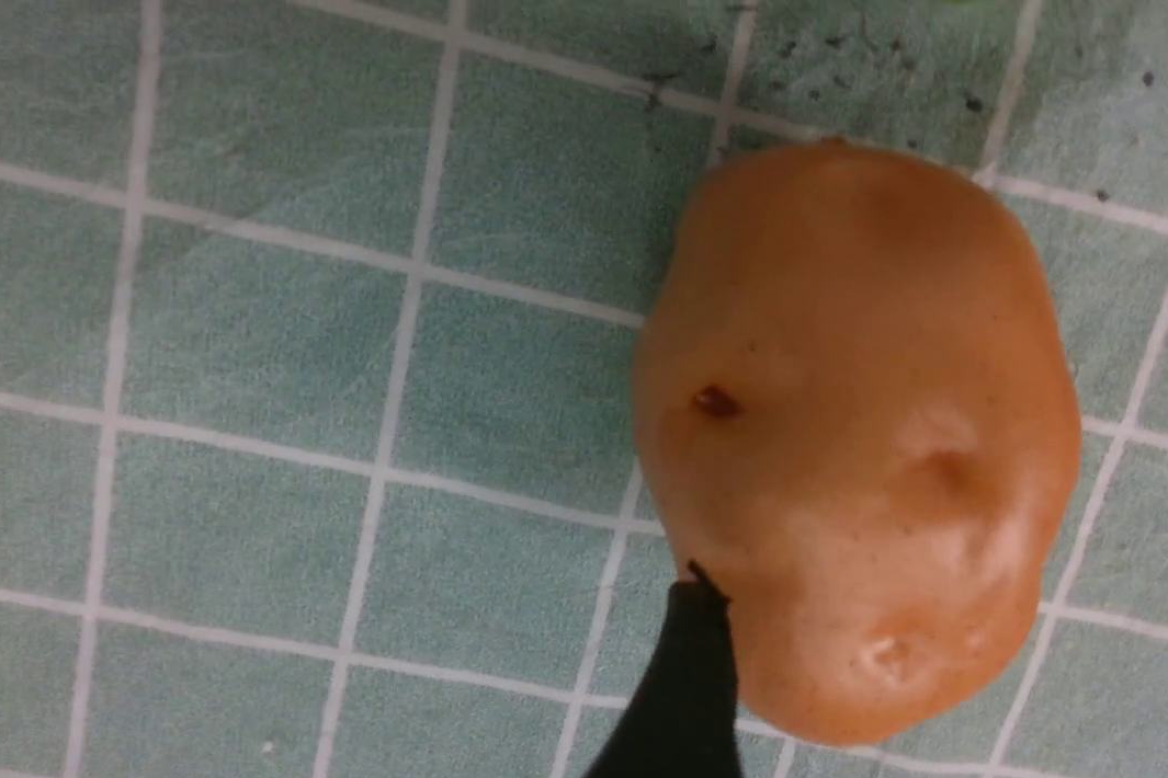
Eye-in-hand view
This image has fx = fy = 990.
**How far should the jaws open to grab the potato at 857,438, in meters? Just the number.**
0.063

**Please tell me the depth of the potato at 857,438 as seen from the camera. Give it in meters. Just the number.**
0.130

